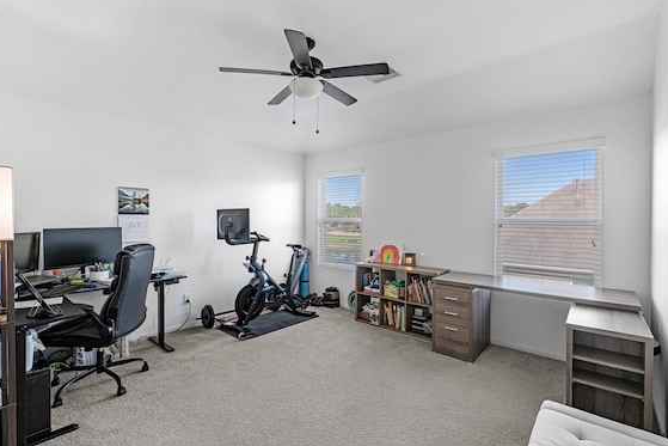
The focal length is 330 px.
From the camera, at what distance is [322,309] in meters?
5.11

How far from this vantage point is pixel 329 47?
8.02 feet

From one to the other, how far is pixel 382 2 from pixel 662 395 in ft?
10.0

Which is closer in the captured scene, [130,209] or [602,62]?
[602,62]

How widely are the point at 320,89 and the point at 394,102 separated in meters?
1.49

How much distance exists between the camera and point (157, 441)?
6.75ft

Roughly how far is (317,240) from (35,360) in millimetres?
3898

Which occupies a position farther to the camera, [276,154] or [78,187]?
[276,154]

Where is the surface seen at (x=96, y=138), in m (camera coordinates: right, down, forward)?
(-2.53, -0.90, 3.43)

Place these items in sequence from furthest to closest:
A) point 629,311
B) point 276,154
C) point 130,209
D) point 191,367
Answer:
point 276,154
point 130,209
point 191,367
point 629,311

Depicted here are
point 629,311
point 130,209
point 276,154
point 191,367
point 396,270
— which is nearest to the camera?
point 629,311

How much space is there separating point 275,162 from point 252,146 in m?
0.47

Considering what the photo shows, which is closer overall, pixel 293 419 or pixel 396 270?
pixel 293 419

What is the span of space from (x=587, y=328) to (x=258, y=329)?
3.34 meters

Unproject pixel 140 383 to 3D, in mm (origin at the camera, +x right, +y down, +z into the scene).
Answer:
(-1663, 1372, 2760)

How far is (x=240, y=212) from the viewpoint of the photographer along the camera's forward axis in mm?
4536

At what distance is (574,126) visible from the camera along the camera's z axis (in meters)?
3.24

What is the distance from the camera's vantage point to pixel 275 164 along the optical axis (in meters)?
5.29

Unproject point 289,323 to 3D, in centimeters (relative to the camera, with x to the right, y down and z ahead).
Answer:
(-60, 135, 437)

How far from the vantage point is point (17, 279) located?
2.62 m

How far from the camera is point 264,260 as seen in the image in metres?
4.70

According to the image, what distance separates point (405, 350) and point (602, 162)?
266 cm

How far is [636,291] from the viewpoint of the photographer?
9.71 feet
